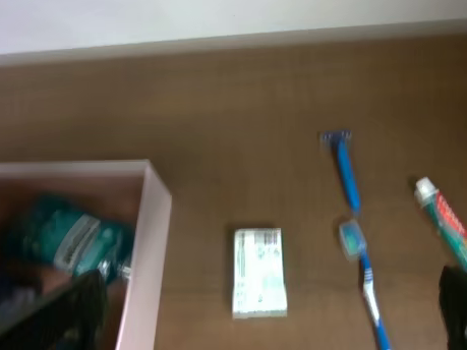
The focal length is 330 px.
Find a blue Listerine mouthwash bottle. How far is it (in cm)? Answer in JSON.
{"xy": [58, 237], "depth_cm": 36.4}
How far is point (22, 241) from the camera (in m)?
0.367
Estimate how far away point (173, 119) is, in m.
0.490
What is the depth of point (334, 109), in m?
0.494
